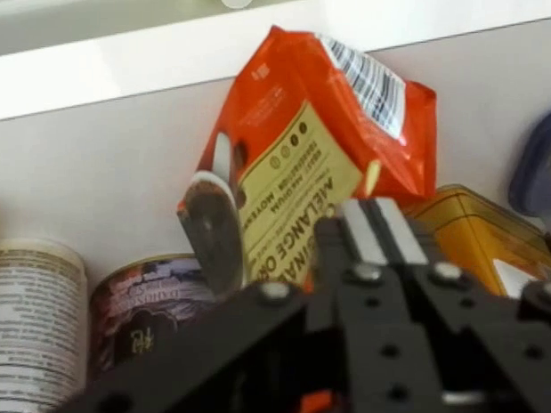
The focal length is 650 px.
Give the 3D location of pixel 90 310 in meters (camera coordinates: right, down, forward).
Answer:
(-0.089, 0.050, 0.313)

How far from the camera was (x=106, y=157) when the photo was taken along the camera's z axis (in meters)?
0.258

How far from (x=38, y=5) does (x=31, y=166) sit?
42.5 centimetres

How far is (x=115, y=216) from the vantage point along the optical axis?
286mm

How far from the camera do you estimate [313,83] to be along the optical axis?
197 millimetres

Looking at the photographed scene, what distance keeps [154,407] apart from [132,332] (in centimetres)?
21.5

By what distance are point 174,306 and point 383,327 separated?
8.29 inches

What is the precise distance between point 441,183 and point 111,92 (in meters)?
0.153

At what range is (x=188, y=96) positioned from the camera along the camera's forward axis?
241 mm

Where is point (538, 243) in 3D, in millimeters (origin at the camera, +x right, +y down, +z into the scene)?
(127, 18, 326)

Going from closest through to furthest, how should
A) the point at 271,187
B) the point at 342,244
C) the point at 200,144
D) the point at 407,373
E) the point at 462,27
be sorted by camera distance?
the point at 407,373
the point at 342,244
the point at 271,187
the point at 462,27
the point at 200,144

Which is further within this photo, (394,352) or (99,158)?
(99,158)

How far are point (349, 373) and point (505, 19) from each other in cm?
18.3

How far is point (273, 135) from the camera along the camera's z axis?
0.687ft

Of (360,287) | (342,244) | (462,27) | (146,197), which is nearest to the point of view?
(360,287)

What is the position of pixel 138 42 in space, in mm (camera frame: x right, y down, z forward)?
(-54, -65, 253)

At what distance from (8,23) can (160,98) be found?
1.465 ft

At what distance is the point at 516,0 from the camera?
9.56 inches

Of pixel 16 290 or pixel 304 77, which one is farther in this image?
pixel 16 290

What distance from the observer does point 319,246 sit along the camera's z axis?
157mm

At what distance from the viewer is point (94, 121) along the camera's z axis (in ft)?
0.798

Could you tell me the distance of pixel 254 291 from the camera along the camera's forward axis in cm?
12.2
